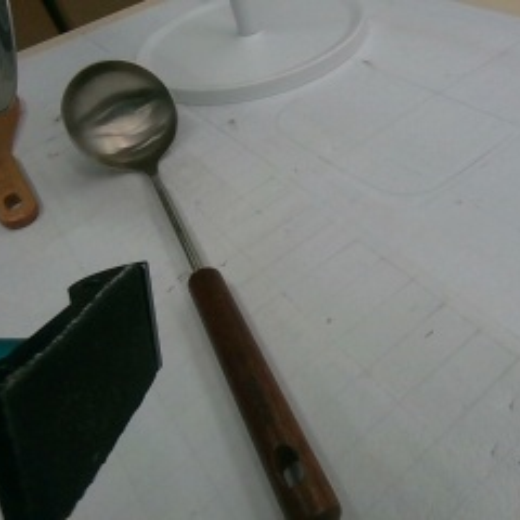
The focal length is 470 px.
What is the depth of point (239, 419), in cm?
18.7
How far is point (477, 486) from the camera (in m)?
0.16
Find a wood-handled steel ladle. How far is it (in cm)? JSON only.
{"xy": [118, 102], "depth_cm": 30.4}
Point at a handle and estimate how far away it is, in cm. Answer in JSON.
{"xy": [302, 488], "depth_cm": 15.0}
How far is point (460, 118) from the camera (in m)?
0.30
